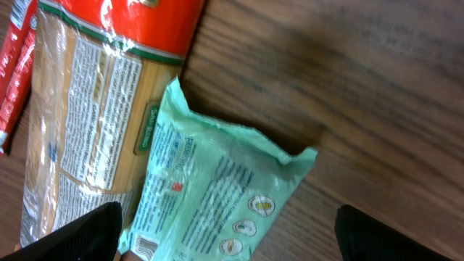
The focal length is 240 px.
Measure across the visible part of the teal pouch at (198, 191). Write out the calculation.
Real span ≈ 6.9 cm
Edge pixels: (148, 165), (269, 227)
Apparent span = √((269 − 148)² + (227 − 165)²) = 136 px
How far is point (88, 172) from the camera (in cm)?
12.5
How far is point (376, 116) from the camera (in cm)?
10.6
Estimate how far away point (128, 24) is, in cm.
9.8
